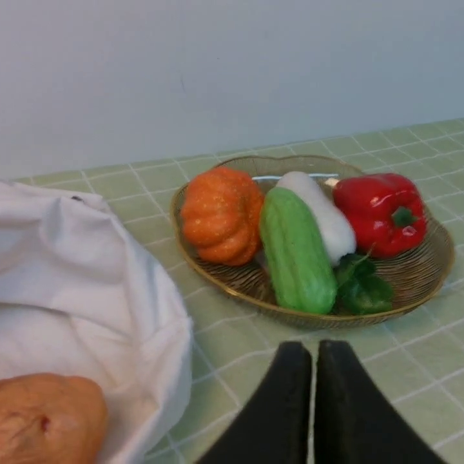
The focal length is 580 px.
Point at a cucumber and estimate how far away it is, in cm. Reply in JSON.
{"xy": [303, 281], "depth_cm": 42.7}
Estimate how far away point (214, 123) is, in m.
0.645
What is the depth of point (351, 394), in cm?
9.2
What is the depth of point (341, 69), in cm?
69.6
